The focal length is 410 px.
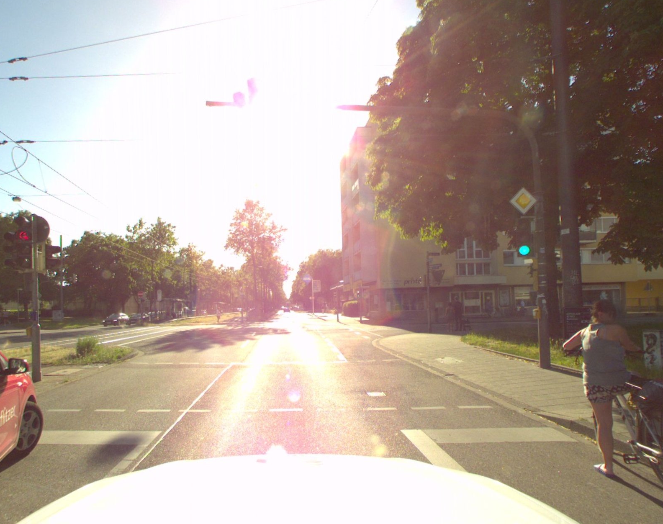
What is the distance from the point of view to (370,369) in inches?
369

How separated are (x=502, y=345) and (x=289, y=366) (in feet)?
20.9

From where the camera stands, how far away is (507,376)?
8.21m

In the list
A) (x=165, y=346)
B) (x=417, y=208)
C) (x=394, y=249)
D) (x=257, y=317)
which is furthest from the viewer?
(x=257, y=317)

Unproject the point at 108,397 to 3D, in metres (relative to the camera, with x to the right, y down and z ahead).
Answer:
(-3.83, 2.29, 6.43)

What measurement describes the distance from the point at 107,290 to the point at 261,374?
66364mm

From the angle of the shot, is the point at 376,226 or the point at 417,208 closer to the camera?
the point at 417,208

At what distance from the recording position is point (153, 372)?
8909 millimetres

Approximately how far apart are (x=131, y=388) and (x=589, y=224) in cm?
2029

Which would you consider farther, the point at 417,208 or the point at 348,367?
the point at 417,208

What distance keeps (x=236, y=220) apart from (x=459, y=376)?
4115 centimetres

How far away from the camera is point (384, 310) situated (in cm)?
4055

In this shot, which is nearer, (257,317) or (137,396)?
(137,396)

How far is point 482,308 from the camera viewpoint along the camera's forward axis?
4208 centimetres

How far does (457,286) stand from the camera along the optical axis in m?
41.8

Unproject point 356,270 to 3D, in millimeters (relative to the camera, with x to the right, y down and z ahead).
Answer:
(2556, 1025, 44625)

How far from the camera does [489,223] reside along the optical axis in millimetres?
18681

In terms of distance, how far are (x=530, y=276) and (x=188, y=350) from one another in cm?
1244

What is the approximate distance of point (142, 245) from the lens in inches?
1744

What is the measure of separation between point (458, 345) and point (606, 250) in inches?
181

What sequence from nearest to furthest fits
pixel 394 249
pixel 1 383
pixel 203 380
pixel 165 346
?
pixel 1 383
pixel 203 380
pixel 165 346
pixel 394 249

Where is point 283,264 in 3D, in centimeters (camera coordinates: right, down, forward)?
(-893, 53, 7436)

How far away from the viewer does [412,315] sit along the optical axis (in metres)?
41.0
